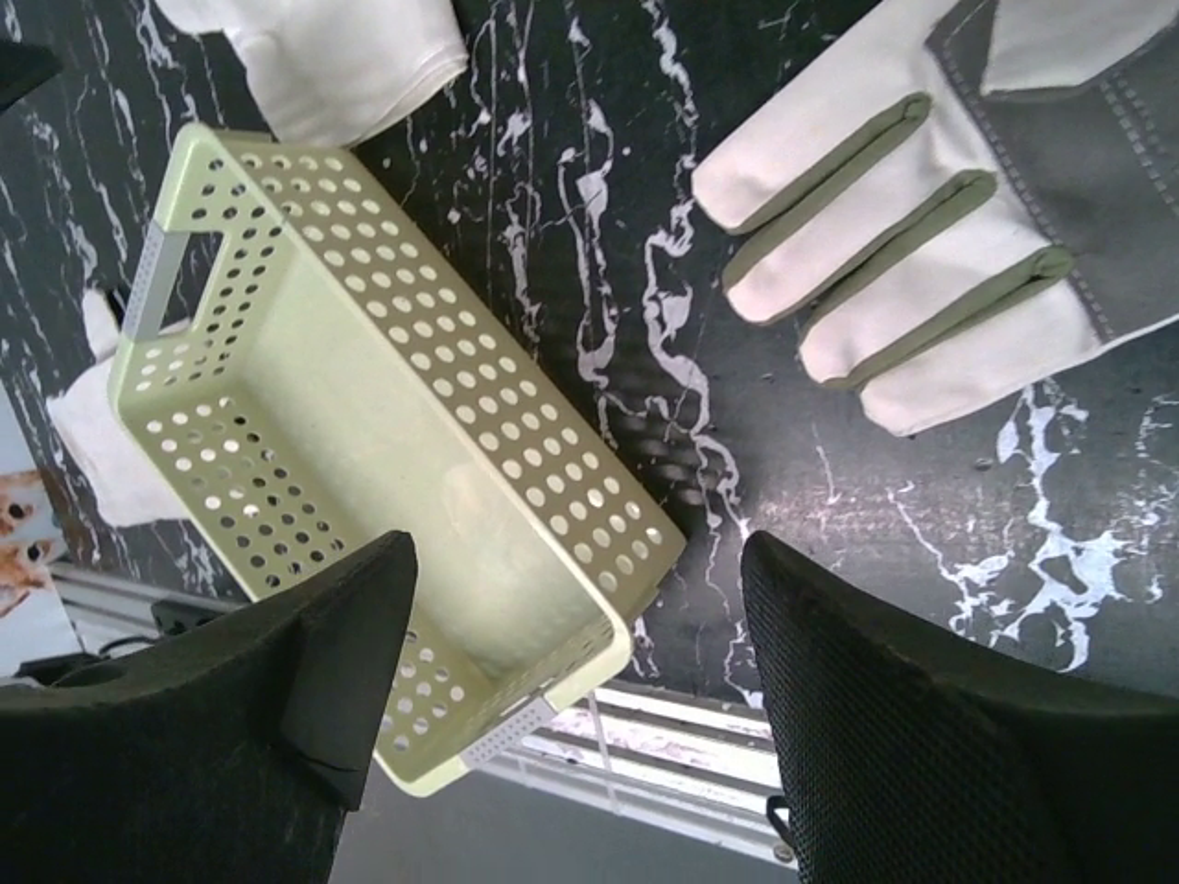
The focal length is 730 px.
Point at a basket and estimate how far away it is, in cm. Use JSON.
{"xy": [341, 396], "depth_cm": 43.4}
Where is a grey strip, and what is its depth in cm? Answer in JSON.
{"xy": [1087, 155], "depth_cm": 21.7}
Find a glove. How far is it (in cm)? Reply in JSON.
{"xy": [955, 185], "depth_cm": 23.4}
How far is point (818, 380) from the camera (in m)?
0.269
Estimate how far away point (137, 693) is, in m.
0.063
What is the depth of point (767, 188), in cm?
26.4
